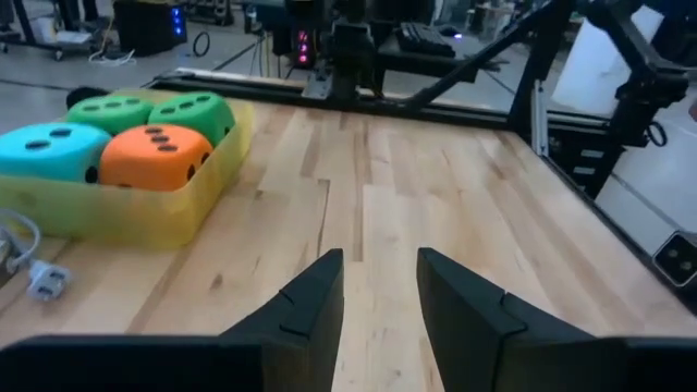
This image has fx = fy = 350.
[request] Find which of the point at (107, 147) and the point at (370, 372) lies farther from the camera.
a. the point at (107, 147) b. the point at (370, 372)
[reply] a. the point at (107, 147)
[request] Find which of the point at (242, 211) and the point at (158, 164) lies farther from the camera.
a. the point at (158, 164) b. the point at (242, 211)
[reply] b. the point at (242, 211)
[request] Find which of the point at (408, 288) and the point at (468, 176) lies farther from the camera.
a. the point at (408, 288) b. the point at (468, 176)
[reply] b. the point at (468, 176)
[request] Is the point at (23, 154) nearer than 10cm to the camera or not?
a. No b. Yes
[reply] a. No
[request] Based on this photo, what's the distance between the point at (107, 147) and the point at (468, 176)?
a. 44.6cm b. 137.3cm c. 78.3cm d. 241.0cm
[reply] a. 44.6cm
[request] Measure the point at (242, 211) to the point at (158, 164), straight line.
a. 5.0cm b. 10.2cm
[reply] b. 10.2cm
